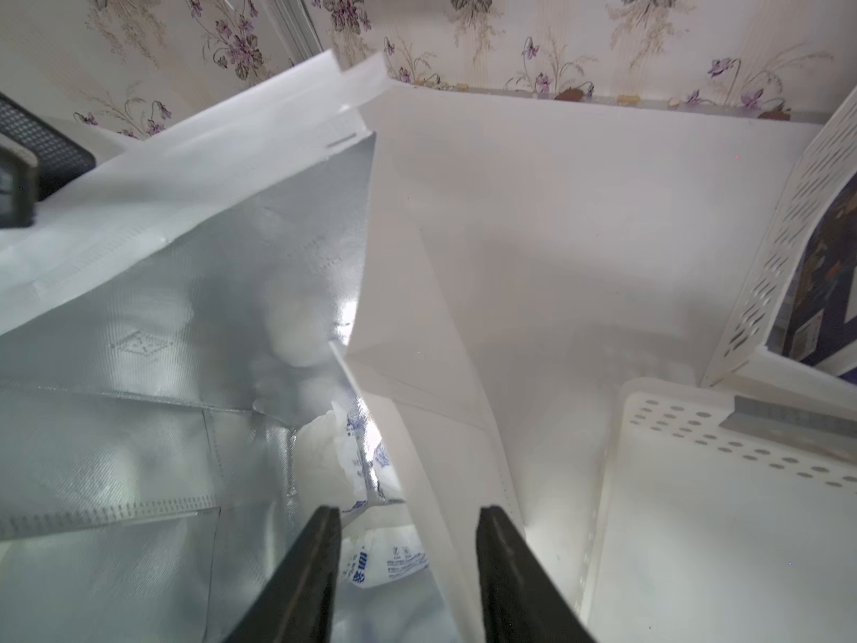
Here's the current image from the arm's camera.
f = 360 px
Query: What distance is the white perforated basket at (749, 369) from the robot's fingertips (millimeters)?
Result: 279 millimeters
